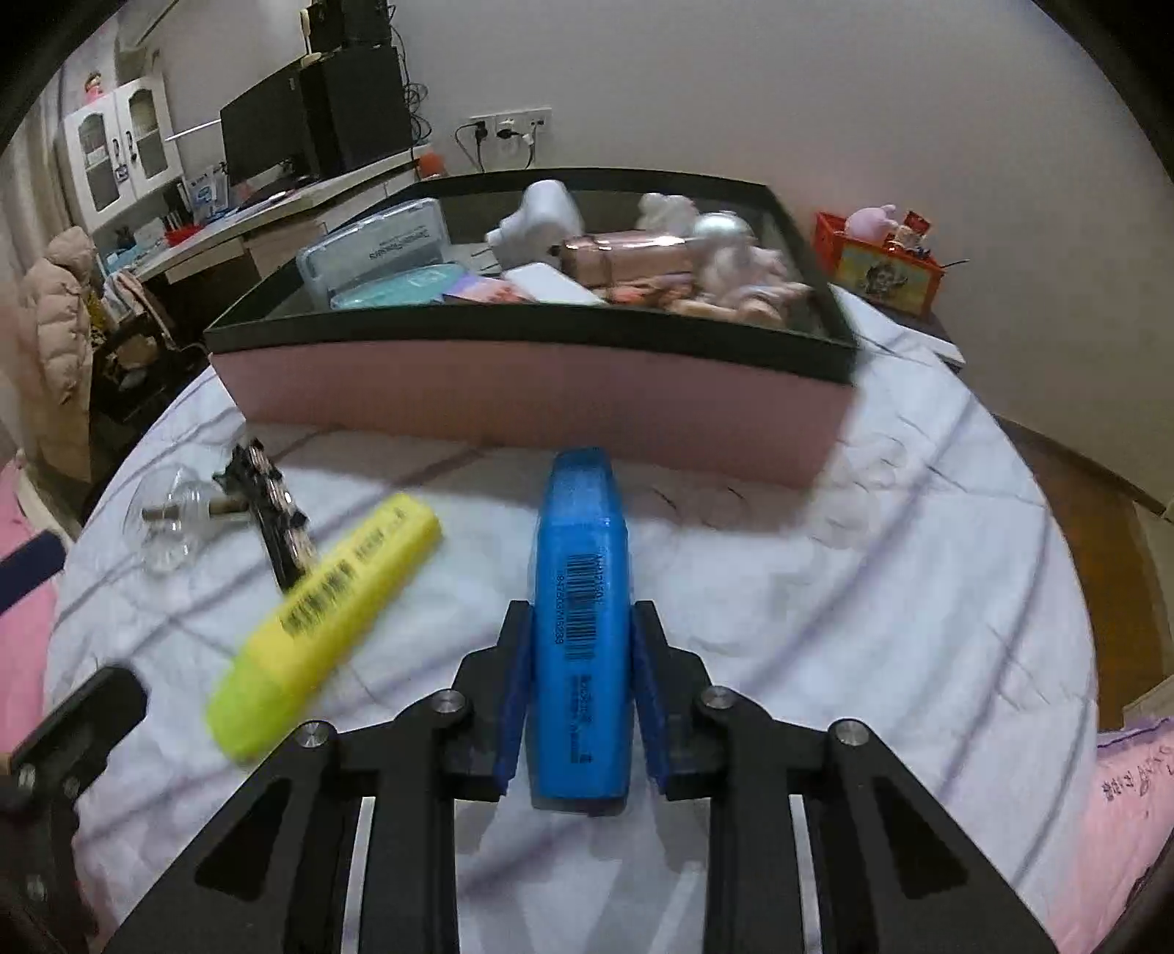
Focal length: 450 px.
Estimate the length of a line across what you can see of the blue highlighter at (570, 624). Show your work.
Physical size ≈ 2.3 cm
Opposite edges: (536, 624), (629, 624)
Size in pixels = 629 - 536 = 93 px
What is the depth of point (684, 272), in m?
0.19
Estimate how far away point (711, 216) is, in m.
0.21
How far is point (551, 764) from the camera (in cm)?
9.2
